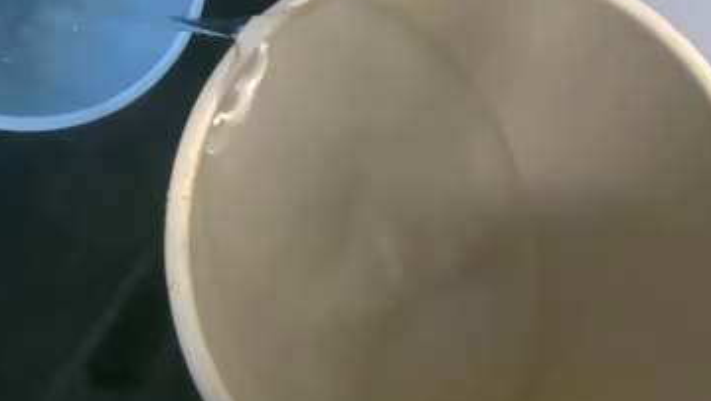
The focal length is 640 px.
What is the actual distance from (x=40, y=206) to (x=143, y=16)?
108 millimetres

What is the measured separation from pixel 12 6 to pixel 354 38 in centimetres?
15.5

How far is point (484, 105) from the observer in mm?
109

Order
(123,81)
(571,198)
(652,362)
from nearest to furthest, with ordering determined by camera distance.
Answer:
(652,362) < (571,198) < (123,81)

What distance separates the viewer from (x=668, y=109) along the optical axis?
0.291ft

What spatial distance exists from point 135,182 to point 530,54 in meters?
0.200

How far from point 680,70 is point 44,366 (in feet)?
0.817

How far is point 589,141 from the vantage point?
0.104 metres

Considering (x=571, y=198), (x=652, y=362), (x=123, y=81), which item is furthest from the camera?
(x=123, y=81)

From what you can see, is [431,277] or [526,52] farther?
[431,277]

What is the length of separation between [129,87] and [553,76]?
9.4cm

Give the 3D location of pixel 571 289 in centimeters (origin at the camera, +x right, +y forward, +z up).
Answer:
(3.9, 11.3, -1.6)

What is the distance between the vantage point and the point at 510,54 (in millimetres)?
101

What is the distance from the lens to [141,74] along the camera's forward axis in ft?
0.493

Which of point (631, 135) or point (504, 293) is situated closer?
point (631, 135)

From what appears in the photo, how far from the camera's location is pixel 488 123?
0.366ft

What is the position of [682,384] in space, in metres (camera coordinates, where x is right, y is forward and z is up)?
(0.043, 0.080, -0.024)

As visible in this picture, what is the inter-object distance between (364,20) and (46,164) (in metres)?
0.181

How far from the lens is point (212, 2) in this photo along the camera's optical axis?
0.267 m

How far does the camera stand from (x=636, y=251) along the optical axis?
0.099 meters

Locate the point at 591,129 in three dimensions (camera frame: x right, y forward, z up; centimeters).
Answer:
(3.8, 10.2, 1.2)

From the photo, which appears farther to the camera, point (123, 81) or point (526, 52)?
point (123, 81)

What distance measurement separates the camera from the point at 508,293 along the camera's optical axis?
12.1cm
